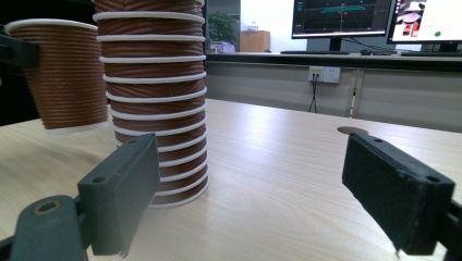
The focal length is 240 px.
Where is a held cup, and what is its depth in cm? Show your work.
Location: (65, 76)
Edges: (50, 19), (64, 128)
Span in pixels = sqrt((64 - 50)^2 + (128 - 19)^2) = 110 px
Actual span: about 10.4 cm
Depth = focal length * actual span / span in pixels = 240 * 10.4 / 110 = 22.7 cm
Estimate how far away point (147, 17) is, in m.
0.163
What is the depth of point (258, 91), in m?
1.645
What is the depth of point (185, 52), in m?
0.183
